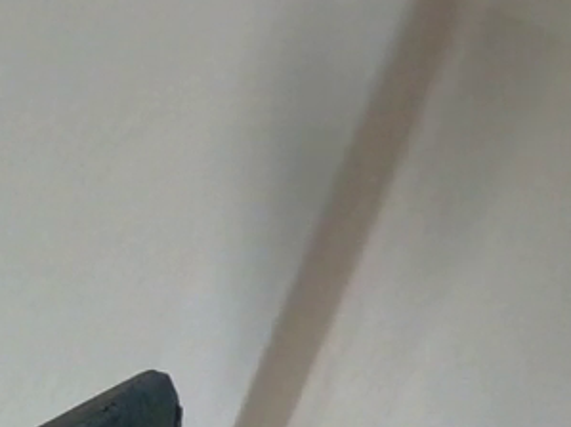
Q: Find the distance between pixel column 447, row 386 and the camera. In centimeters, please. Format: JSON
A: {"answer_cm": 28.5}
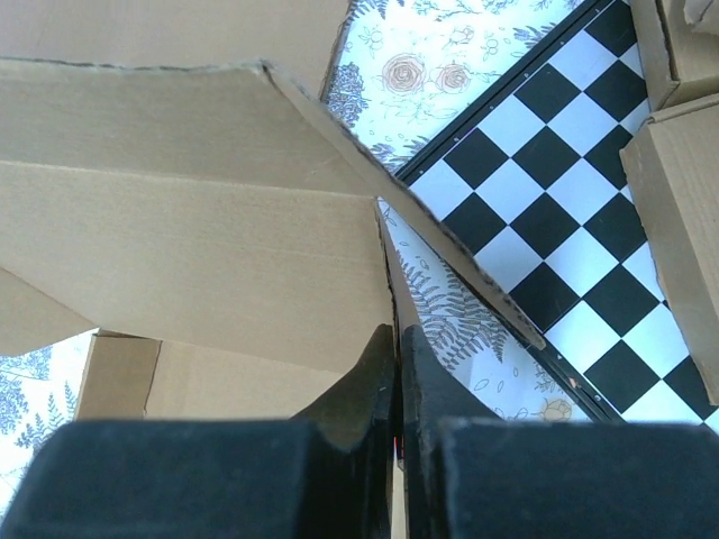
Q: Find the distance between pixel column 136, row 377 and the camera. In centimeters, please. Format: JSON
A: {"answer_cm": 39.1}
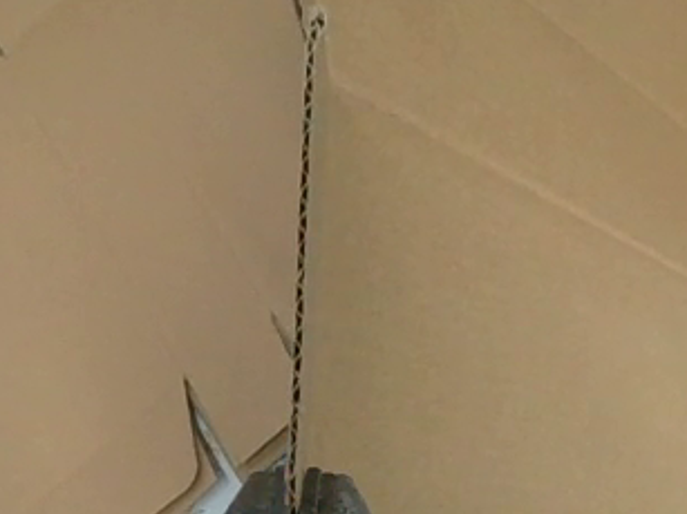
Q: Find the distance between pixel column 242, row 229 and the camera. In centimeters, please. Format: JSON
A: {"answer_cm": 50.8}
